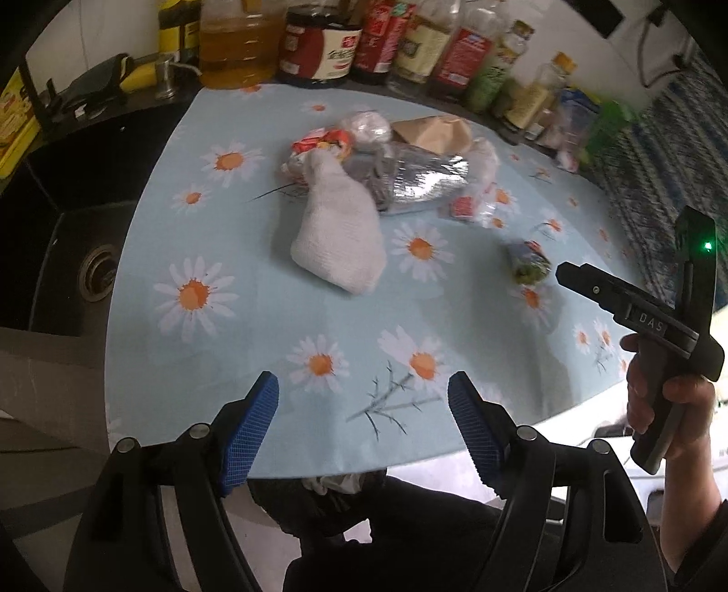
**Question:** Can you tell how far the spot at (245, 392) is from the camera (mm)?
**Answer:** 163 millimeters.

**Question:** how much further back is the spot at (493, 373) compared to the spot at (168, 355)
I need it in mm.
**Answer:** The spot at (493, 373) sits 61 millimeters further back.

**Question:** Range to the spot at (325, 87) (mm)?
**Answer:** About 290 millimeters.

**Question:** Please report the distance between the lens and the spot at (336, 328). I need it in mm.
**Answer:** Somewhere near 193 millimeters.

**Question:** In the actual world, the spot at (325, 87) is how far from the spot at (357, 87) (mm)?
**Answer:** Best guess: 53 millimeters.

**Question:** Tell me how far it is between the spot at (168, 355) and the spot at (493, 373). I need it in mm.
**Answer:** Roughly 250 millimeters in a straight line.

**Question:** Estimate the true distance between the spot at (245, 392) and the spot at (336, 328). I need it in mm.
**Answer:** I get 76 millimeters.

